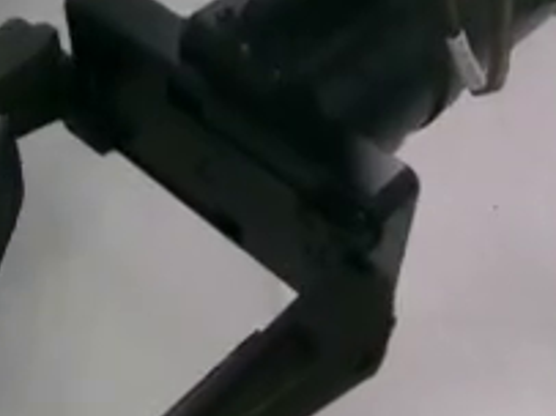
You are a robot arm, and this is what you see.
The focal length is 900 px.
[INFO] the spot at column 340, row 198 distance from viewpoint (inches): 8.1
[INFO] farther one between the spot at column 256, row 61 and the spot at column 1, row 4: spot at column 1, row 4
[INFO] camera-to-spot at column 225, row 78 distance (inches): 8.5
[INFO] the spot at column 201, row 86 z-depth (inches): 8.7
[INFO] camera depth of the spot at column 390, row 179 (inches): 8.1
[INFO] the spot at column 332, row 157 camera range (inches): 8.3
